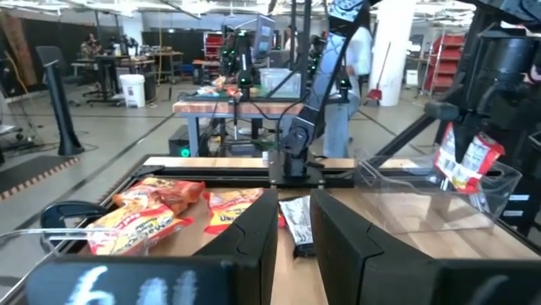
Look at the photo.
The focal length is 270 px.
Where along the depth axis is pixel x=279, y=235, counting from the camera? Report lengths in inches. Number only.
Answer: 18.6
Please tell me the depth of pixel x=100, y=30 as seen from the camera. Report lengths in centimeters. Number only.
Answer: 481.6
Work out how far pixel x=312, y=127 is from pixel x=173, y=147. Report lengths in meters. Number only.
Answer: 1.781
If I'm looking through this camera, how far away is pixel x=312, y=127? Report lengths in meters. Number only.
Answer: 0.575
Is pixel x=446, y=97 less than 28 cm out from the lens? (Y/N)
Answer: N
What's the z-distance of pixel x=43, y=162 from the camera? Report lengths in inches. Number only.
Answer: 114.5
